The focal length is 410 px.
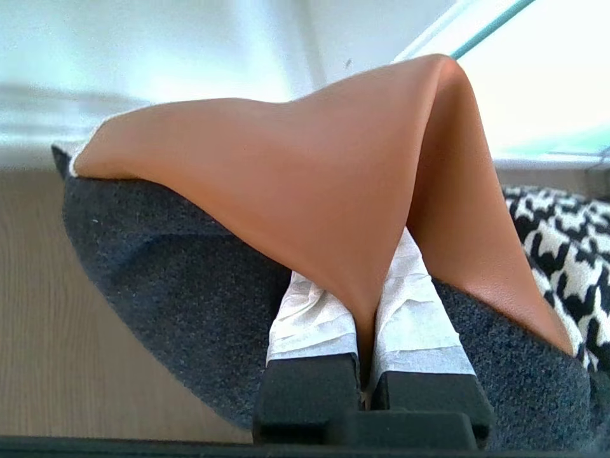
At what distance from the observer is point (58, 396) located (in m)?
0.590

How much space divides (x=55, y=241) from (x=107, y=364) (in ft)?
0.666

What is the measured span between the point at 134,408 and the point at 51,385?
122mm

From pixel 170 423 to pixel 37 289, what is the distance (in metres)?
0.291

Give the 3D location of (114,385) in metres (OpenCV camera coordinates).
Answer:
(-0.291, 0.239, 0.630)

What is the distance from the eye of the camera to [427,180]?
0.436 ft

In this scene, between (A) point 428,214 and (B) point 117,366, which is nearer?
(A) point 428,214

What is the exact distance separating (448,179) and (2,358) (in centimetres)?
66.3

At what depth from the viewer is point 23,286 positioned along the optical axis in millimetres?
596

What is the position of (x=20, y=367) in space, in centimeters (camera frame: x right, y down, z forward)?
(-39.7, 19.4, 57.4)

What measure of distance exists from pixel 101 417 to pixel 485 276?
65.8cm

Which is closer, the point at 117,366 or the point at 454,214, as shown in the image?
the point at 454,214

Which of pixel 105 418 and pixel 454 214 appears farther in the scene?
pixel 105 418

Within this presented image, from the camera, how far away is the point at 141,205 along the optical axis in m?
0.134

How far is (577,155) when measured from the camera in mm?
1437

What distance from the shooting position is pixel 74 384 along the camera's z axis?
603 mm

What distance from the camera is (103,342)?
633 mm

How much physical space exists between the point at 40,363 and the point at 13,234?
191mm

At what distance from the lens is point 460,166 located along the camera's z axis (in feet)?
0.423

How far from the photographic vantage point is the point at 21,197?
623 millimetres

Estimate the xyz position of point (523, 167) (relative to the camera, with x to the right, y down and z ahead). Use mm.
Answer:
(671, -187, 1247)
